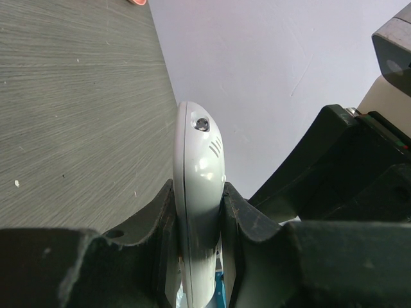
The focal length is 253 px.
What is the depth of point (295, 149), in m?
0.162
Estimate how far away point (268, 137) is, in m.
0.717
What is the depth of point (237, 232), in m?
0.074
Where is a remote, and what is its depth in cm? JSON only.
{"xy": [198, 154], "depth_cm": 9.3}
